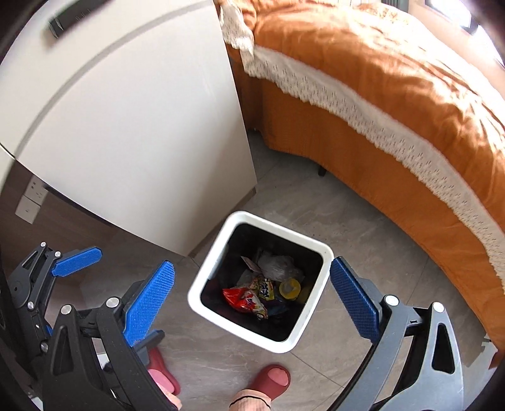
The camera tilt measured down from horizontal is 64°.
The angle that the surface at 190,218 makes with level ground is 90°.
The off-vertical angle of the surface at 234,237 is 2°.
